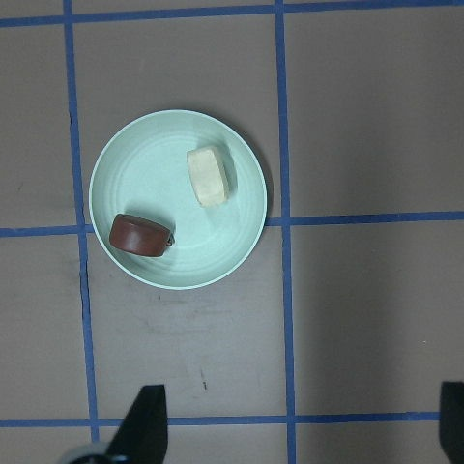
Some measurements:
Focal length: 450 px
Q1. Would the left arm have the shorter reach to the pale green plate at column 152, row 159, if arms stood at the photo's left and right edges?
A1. Yes

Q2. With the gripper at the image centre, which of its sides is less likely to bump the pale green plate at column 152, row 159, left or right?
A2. Right

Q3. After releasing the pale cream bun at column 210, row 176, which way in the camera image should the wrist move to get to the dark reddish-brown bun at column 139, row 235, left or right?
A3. Left

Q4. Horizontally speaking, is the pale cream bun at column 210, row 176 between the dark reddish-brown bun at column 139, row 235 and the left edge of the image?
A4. No

